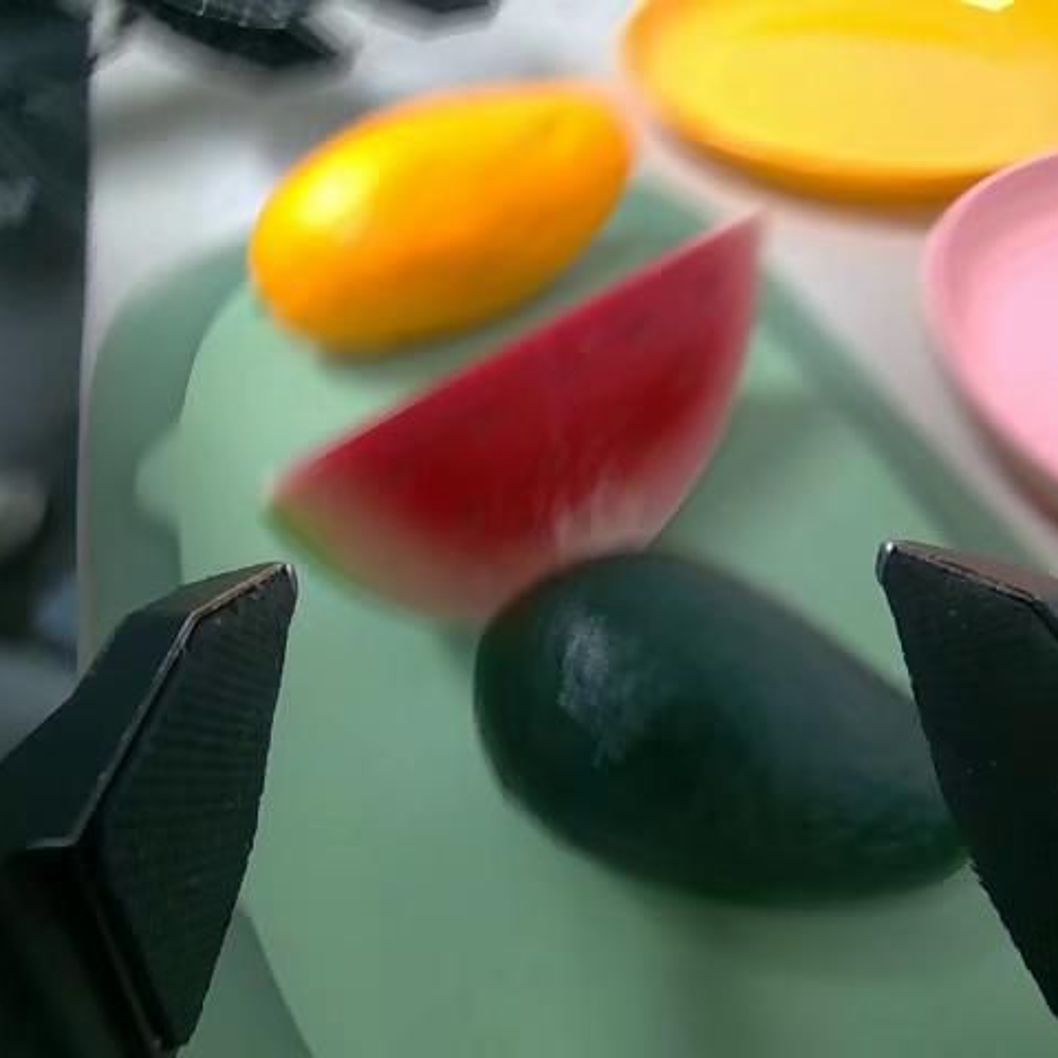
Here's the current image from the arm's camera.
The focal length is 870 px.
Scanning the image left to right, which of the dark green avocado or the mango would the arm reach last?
the dark green avocado

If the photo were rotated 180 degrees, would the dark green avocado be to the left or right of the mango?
left

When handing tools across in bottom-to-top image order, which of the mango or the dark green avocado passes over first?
the dark green avocado

